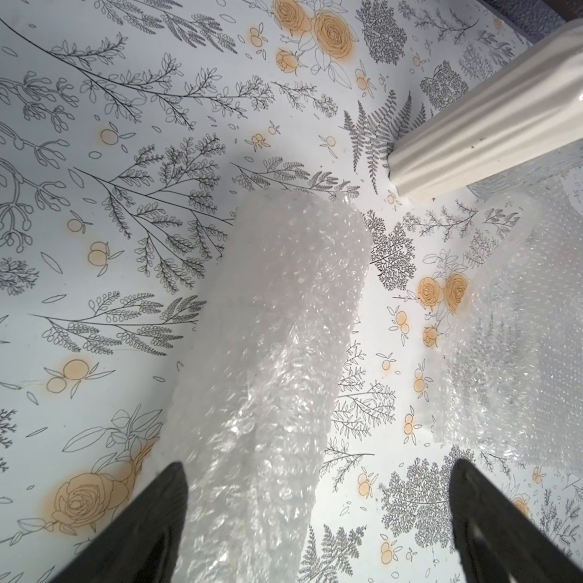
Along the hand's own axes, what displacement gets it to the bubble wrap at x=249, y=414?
30 mm left, 30 mm down and 50 mm forward
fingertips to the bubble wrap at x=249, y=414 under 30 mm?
no
